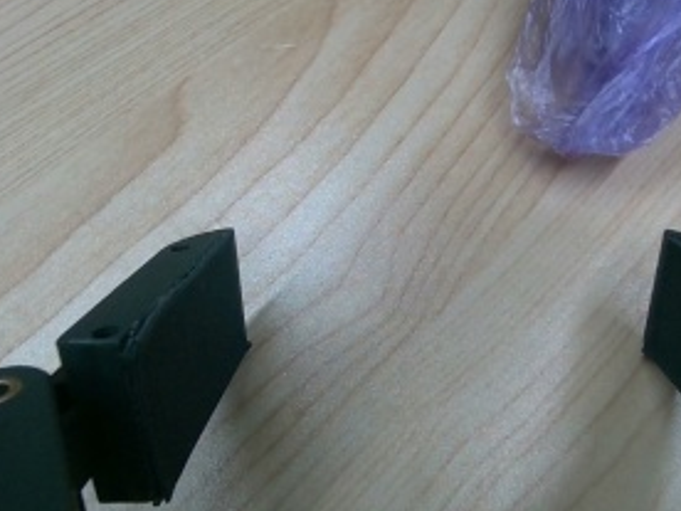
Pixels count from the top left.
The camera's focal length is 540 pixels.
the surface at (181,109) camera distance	13.2 cm
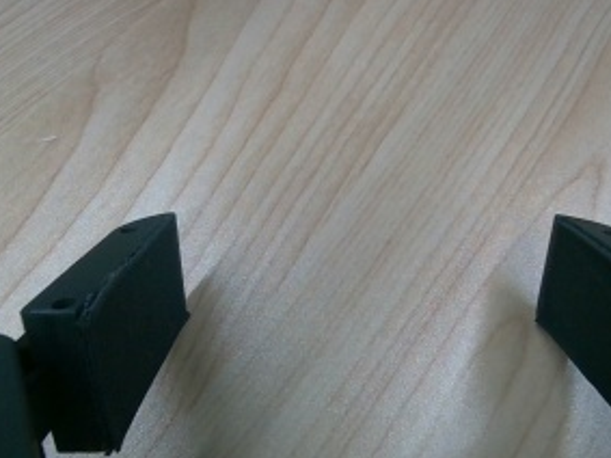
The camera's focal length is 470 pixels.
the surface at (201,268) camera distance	10.7 cm
